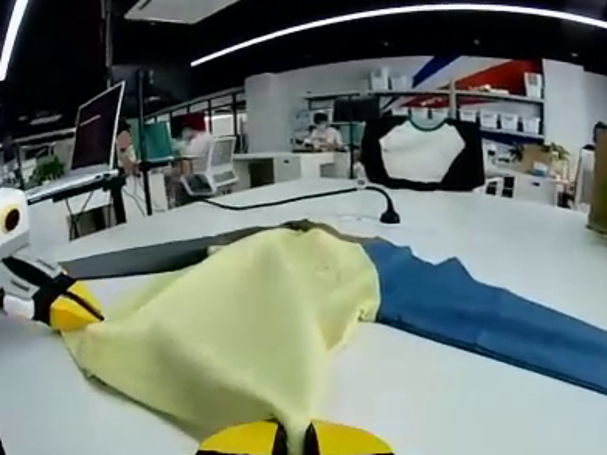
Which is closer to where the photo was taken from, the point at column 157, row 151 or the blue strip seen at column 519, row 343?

The blue strip seen at column 519, row 343 is nearer.

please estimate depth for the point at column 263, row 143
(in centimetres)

Around 646.7 centimetres.

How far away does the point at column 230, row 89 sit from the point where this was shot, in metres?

I'd estimate 6.504 metres.

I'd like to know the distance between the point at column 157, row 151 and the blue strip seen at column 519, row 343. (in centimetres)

The distance is about 208.9 centimetres.

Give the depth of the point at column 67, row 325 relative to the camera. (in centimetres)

Maybe 22.9 centimetres.

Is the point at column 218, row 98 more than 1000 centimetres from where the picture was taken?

no

